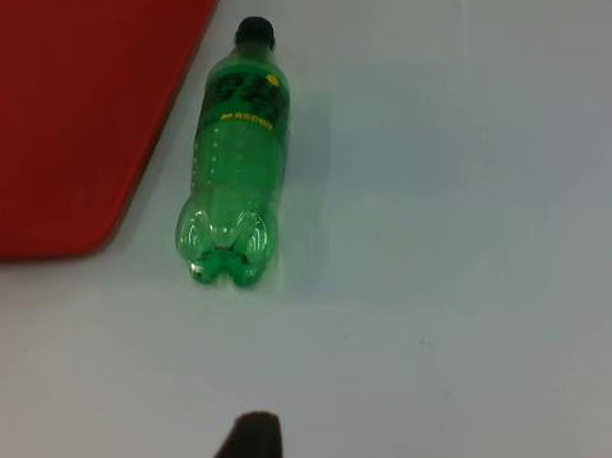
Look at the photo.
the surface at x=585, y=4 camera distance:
69 cm
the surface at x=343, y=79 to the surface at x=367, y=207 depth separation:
9 cm
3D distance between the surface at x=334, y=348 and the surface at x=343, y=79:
26 cm
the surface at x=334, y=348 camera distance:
46 cm
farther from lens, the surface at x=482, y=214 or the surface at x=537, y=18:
the surface at x=537, y=18
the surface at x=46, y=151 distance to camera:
57 cm
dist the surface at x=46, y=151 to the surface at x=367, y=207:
24 cm
